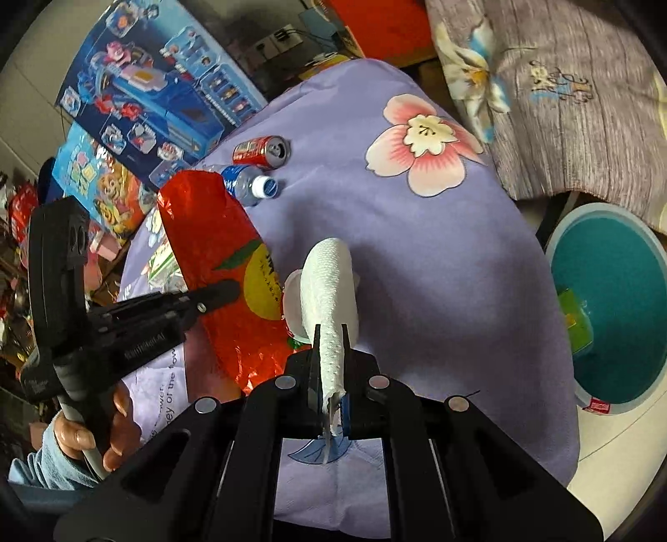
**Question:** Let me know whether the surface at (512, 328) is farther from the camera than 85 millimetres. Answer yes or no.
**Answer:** Yes.

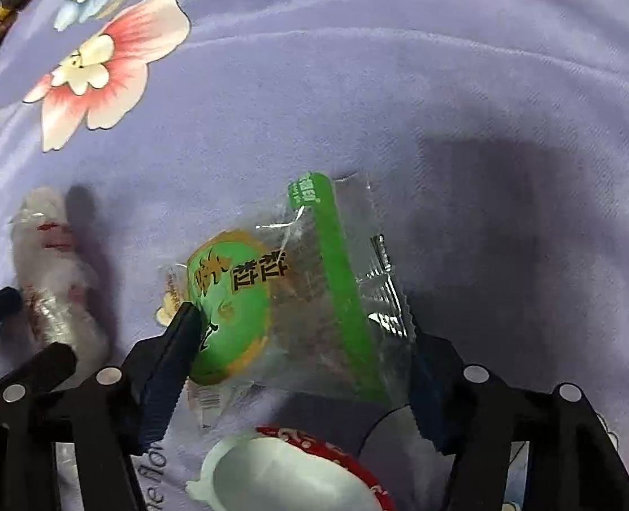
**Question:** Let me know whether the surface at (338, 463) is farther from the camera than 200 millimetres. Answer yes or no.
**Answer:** No.

